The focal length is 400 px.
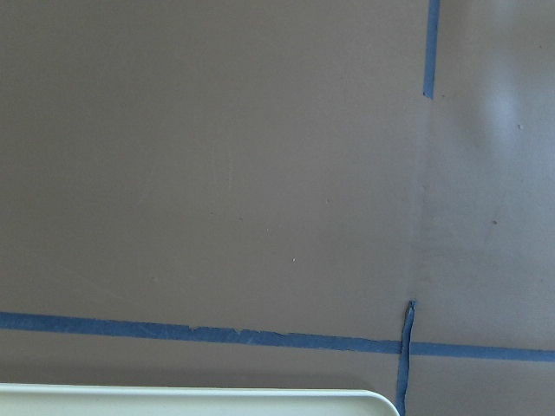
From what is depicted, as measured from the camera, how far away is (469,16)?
1.180 ft

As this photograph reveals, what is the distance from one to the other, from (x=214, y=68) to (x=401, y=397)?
28.5 centimetres

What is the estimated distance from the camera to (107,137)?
0.27 metres

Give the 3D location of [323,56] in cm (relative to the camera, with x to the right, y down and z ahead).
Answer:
(3.6, -12.0, 31.6)

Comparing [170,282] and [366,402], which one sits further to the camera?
[366,402]

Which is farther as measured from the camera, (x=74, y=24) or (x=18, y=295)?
(x=74, y=24)

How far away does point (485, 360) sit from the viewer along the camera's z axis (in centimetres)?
33.6

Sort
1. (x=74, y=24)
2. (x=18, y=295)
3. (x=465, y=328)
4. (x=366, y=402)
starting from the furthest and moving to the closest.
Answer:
(x=465, y=328) > (x=366, y=402) > (x=74, y=24) > (x=18, y=295)

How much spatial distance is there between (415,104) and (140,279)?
0.26 meters

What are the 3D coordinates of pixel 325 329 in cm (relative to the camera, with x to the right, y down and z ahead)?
(3.5, 8.8, 29.8)

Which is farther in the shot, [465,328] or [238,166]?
[465,328]

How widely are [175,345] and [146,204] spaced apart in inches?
3.76

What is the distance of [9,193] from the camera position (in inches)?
9.73

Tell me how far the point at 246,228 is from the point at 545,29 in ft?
1.15

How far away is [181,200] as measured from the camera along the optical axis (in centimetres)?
27.6

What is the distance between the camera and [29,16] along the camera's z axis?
25.8cm

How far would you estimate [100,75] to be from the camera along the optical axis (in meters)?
0.27

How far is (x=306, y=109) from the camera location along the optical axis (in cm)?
30.8

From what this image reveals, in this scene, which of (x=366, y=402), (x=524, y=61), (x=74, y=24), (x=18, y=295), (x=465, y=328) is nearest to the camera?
(x=18, y=295)

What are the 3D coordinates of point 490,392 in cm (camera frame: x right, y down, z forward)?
(17.7, 15.2, 33.5)

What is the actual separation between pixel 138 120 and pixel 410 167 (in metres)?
0.21

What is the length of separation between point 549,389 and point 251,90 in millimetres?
362

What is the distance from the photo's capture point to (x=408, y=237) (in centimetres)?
32.4
